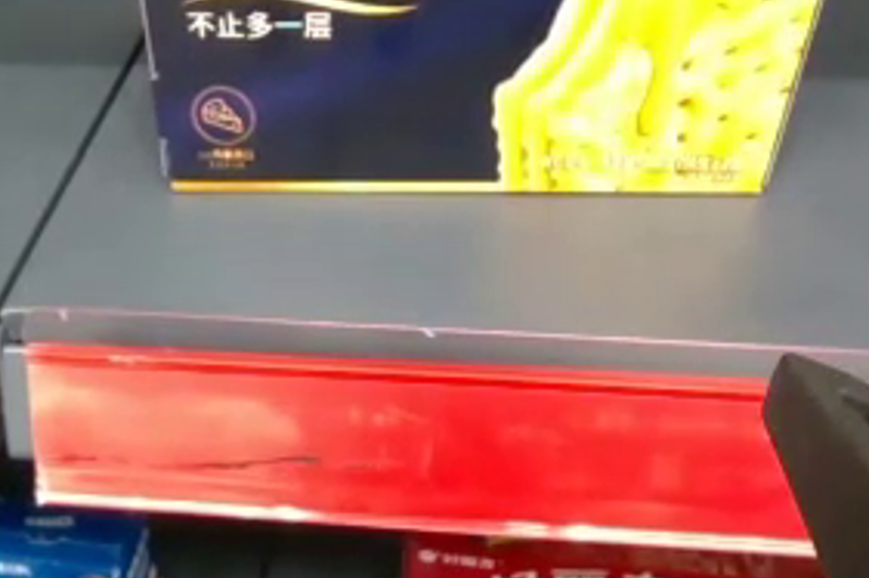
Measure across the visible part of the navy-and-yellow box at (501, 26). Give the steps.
Actual size ≈ 18.6 cm
Endpoints: (146, 26), (811, 26)
Size in the image = 811 - 146 = 665 px
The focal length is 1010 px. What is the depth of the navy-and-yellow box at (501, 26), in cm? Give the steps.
Depth = focal length · actual size / size in the image = 1010 · 18.6 / 665 = 28.2 cm
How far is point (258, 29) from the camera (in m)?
0.277
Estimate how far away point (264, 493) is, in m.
0.268
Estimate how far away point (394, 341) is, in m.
0.258
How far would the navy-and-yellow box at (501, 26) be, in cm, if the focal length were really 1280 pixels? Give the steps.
Depth = focal length · actual size / size in the image = 1280 · 18.6 / 665 = 35.8 cm
